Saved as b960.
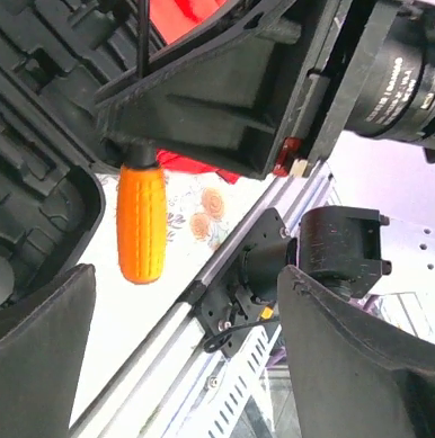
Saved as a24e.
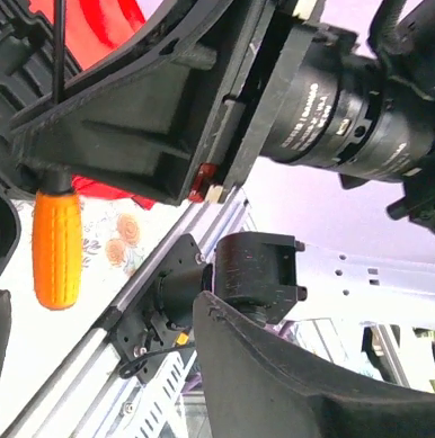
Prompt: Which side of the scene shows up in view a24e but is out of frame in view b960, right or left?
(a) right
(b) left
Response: (a) right

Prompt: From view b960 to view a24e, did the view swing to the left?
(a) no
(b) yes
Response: (a) no

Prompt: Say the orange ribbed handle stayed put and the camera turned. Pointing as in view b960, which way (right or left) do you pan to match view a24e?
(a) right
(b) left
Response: (a) right

